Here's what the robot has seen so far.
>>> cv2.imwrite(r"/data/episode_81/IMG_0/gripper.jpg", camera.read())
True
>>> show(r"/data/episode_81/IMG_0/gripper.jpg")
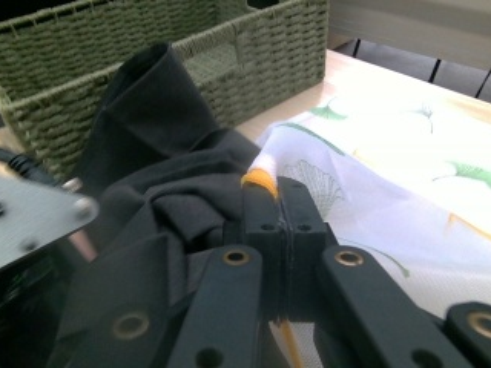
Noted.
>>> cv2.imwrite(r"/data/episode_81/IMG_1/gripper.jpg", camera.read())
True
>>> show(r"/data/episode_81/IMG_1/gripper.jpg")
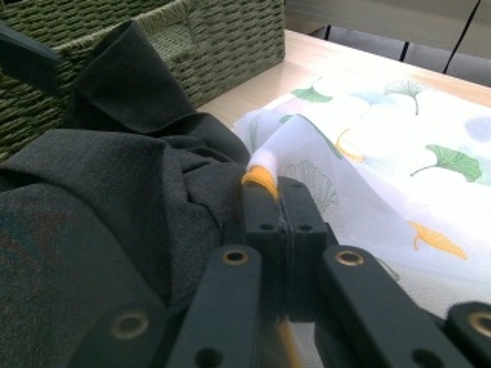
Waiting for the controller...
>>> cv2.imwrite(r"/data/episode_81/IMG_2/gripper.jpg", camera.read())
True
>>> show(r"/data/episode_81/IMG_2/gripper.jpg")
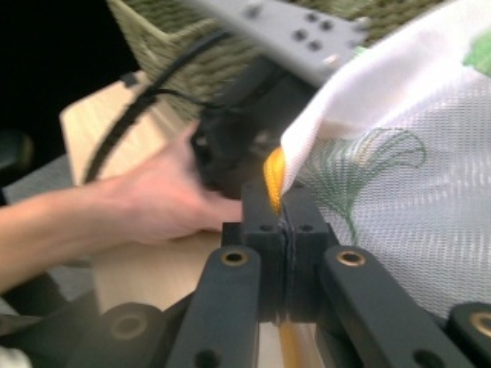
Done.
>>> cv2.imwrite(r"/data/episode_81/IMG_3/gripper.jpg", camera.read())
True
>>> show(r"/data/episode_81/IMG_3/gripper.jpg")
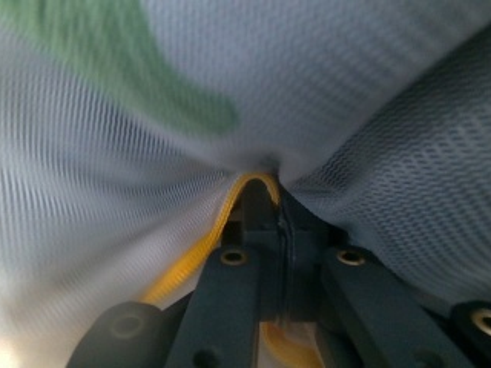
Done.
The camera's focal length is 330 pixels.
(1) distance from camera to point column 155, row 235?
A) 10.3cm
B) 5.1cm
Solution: A)
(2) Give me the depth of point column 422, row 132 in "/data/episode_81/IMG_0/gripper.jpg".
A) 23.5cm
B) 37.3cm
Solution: B)
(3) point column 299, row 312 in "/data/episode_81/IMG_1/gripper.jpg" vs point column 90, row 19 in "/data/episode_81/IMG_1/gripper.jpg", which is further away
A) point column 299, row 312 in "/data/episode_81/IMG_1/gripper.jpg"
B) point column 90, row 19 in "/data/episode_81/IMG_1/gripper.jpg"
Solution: B)
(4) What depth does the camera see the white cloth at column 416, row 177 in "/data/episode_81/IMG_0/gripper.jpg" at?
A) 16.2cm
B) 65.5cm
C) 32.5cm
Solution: C)
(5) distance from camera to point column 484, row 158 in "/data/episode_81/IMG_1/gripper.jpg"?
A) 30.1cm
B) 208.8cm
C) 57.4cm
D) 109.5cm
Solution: A)
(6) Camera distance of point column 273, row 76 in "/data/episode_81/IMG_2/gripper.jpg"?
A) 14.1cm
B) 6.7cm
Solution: A)
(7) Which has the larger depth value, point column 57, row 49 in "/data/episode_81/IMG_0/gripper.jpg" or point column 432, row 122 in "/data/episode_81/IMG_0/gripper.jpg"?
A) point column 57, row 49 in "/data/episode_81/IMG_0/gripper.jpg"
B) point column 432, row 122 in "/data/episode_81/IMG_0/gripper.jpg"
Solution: A)
